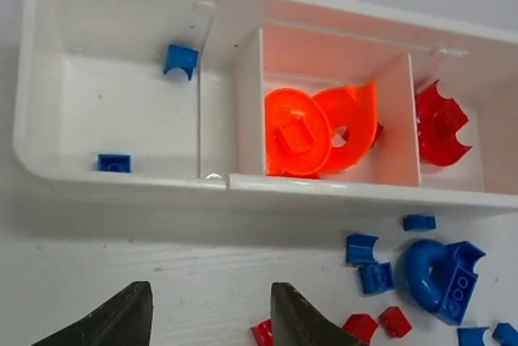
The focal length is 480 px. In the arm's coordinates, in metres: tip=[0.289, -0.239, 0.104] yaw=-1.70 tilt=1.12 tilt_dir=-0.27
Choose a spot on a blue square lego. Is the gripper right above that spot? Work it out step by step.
Blue square lego: pixel (109, 163)
Spot straight below the gripper: (171, 313)
Error right in the picture ≈ -0.035 m
Error up in the picture ≈ 0.073 m
Picture right, in the arm's axes = (cos(yaw), sin(yaw)) = (cos(-1.70), sin(-1.70)) = (-0.129, -0.992)
Picture up, in the arm's axes = (-sin(yaw), cos(yaw)) = (0.992, -0.129)
Move = error right × picture right + error up × picture up = -0.035 × (-0.129, -0.992) + 0.073 × (0.992, -0.129) = (0.077, 0.025) m
Goal = tip + move = (0.289, -0.239) + (0.077, 0.025) = (0.366, -0.214) m
Length of the move = √(0.077² + 0.025²) = 0.081 m
Lined up (within 0.02 m)? 0.081 ≥ 0.02, so no
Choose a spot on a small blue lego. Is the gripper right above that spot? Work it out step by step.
Small blue lego: pixel (180, 56)
Spot straight below the gripper: (171, 313)
Error right in the picture ≈ -0.002 m
Error up in the picture ≈ 0.131 m
Picture right, in the arm's axes = (cos(yaw), sin(yaw)) = (cos(-1.70), sin(-1.70)) = (-0.129, -0.992)
Picture up, in the arm's axes = (-sin(yaw), cos(yaw)) = (0.992, -0.129)
Move = error right × picture right + error up × picture up = -0.002 × (-0.129, -0.992) + 0.131 × (0.992, -0.129) = (0.130, -0.015) m
Goal = tip + move = (0.289, -0.239) + (0.130, -0.015) = (0.419, -0.254) m
Length of the move = √(0.130² + (-0.015)²) = 0.131 m
Lined up (within 0.02 m)? 0.131 ≥ 0.02, so no
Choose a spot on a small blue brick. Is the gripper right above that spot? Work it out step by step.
Small blue brick: pixel (375, 275)
Spot straight below the gripper: (171, 313)
Error right in the picture ≈ 0.115 m
Error up in the picture ≈ 0.022 m
Picture right, in the arm's axes = (cos(yaw), sin(yaw)) = (cos(-1.70), sin(-1.70)) = (-0.129, -0.992)
Picture up, in the arm's axes = (-sin(yaw), cos(yaw)) = (0.992, -0.129)
Move = error right × picture right + error up × picture up = 0.115 × (-0.129, -0.992) + 0.022 × (0.992, -0.129) = (0.007, -0.117) m
Goal = tip + move = (0.289, -0.239) + (0.007, -0.117) = (0.296, -0.356) m
Length of the move = √(0.007² + (-0.117)²) = 0.117 m
Lined up (within 0.02 m)? 0.117 ≥ 0.02, so no
